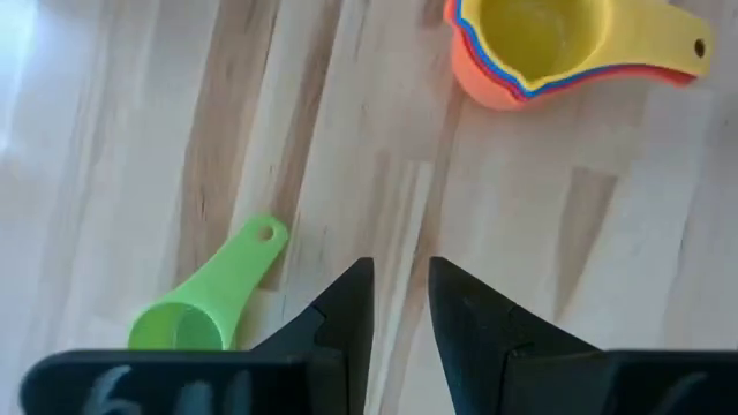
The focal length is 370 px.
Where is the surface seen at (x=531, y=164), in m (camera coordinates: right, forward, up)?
(0.111, 0.258, 0.032)

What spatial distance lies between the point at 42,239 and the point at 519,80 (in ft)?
1.13

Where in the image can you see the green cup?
(196, 311)

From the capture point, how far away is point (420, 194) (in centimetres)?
26.2

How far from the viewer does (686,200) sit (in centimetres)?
25.3

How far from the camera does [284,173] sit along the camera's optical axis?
26.6cm

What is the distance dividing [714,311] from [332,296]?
302 millimetres

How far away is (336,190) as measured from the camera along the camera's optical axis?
264 mm

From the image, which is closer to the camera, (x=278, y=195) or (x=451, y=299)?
(x=451, y=299)

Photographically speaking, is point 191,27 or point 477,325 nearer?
point 477,325

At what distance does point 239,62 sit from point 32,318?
24.3 centimetres

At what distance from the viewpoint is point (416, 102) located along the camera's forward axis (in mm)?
262

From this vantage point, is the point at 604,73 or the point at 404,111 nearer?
the point at 604,73

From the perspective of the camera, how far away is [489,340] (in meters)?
0.06

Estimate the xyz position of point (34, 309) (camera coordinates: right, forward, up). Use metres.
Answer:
(-0.249, 0.273, -0.073)

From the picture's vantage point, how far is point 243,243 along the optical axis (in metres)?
0.24

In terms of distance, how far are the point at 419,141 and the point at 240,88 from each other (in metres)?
0.13

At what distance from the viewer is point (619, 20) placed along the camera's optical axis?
19.4 cm
